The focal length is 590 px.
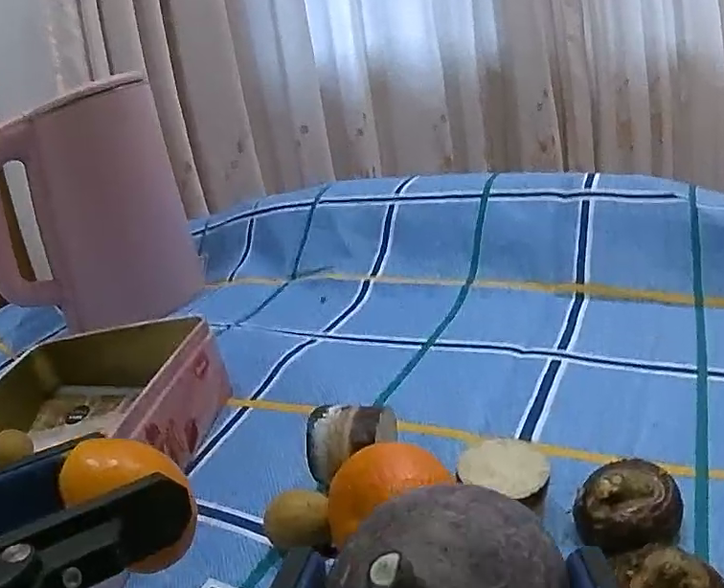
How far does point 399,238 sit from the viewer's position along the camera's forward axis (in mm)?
452

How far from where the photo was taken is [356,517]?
177 mm

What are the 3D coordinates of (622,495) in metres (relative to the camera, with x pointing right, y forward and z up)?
(0.086, 0.172, -0.065)

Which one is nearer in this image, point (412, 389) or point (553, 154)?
point (412, 389)

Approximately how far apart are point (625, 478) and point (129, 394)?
301 millimetres

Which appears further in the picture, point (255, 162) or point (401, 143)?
point (401, 143)

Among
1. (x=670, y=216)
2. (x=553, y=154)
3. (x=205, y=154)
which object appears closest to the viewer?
(x=670, y=216)

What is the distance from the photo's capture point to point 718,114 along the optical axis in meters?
1.709

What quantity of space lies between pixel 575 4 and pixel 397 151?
647 millimetres

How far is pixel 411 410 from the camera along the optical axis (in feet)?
0.914

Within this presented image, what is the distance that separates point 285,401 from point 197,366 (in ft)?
0.168

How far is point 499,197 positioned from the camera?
0.426 metres

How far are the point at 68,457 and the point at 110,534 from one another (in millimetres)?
38

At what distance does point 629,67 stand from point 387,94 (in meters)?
0.775

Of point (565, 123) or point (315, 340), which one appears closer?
point (315, 340)

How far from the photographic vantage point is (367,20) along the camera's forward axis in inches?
47.72

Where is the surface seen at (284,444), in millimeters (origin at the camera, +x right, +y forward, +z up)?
(-38, 274, -71)

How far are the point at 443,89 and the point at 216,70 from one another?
51.2 centimetres

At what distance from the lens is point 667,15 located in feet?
5.111

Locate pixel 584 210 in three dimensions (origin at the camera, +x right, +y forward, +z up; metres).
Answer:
(0.151, 0.385, 0.062)

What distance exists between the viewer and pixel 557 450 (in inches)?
8.99

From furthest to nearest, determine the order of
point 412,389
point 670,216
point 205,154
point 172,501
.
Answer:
point 205,154 → point 670,216 → point 412,389 → point 172,501

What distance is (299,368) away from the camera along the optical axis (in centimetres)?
33.9
